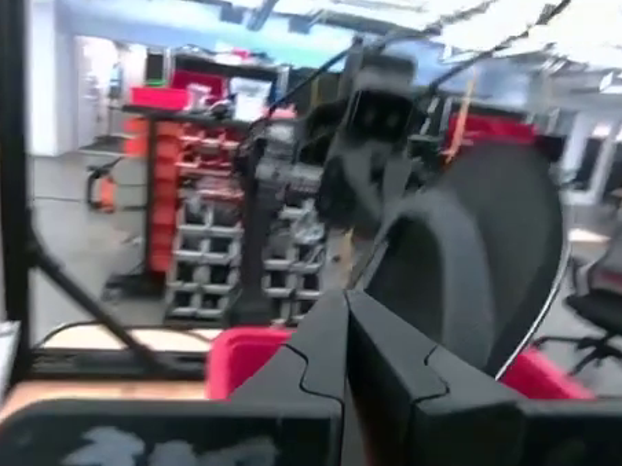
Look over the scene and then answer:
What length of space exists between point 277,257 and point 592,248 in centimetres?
200.5

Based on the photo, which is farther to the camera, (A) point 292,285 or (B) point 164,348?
(A) point 292,285

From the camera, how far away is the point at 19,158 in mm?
606

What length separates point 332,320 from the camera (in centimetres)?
8.5

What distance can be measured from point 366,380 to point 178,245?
7.604 feet

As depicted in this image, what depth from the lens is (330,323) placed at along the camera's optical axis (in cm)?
8.4

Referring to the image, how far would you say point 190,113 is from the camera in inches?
89.83

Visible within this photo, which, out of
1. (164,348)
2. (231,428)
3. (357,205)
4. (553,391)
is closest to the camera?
(231,428)

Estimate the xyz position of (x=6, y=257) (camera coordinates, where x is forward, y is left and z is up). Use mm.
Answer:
(639, 450, -37)

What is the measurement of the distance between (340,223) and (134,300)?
2.444 metres

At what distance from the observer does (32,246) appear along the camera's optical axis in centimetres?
64.5

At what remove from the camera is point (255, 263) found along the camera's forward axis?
28.97 inches

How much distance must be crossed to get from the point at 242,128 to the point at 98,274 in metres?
1.346

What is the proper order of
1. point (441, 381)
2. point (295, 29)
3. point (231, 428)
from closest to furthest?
point (231, 428)
point (441, 381)
point (295, 29)

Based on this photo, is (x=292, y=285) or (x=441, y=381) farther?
(x=292, y=285)

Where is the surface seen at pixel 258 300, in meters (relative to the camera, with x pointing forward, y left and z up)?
(0.755, 0.091, -0.115)

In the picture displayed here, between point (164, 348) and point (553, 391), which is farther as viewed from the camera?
point (164, 348)

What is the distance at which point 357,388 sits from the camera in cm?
8.8

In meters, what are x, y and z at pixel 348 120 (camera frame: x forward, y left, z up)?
(0.357, -0.030, 0.090)

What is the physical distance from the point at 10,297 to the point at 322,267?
1.831 meters

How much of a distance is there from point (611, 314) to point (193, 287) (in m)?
2.341

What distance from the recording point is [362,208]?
0.303 metres

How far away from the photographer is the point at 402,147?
36.7 centimetres
